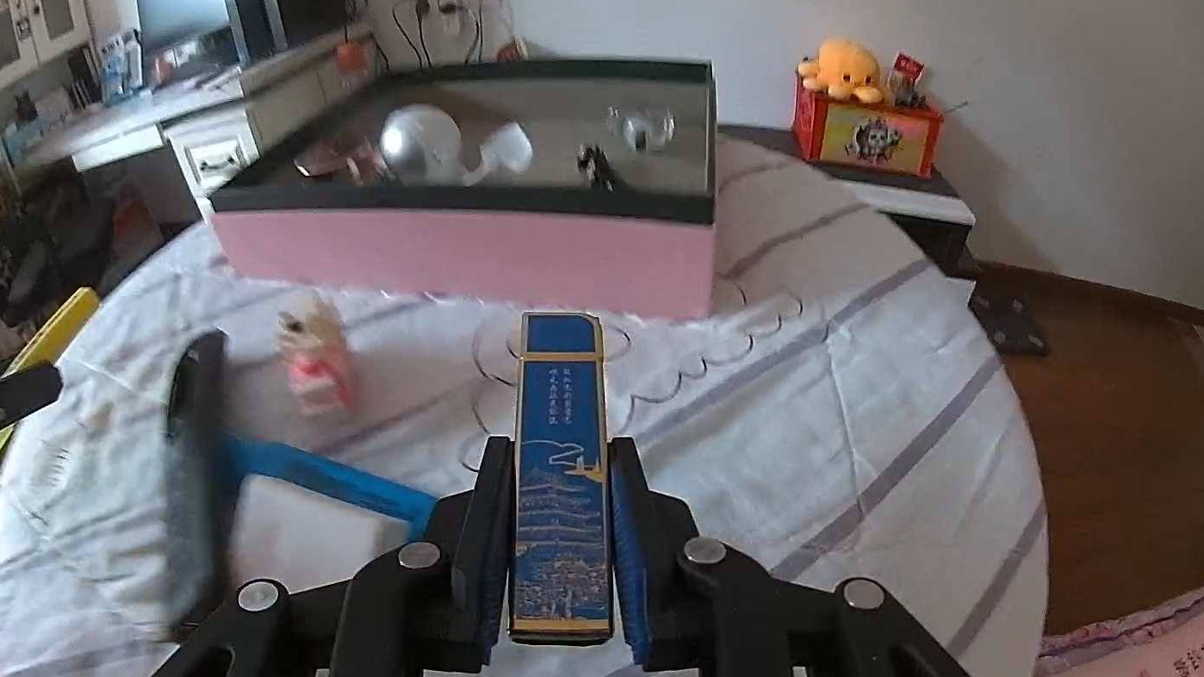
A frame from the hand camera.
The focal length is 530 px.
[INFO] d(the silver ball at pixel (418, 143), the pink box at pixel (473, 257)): 3.0 inches
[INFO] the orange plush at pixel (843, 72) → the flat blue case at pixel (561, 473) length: 44.6 inches
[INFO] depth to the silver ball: 10.2 inches
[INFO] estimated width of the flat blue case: 0.7 inches
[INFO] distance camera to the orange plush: 35.3 inches
